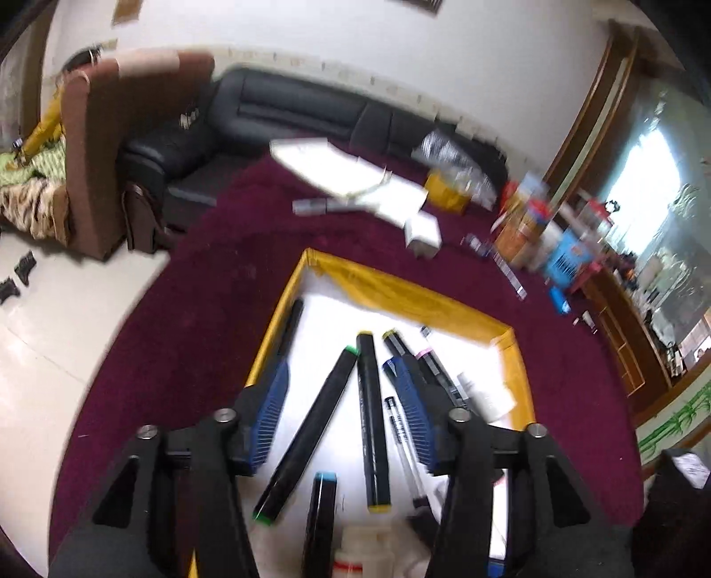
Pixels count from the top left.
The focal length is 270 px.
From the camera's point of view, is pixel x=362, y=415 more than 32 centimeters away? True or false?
false

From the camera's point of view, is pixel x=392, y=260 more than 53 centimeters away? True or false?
false

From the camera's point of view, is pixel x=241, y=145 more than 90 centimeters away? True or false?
true

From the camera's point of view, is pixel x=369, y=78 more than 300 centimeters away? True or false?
false

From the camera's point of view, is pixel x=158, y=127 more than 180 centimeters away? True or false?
false

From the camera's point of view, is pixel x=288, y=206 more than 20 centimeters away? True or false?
true

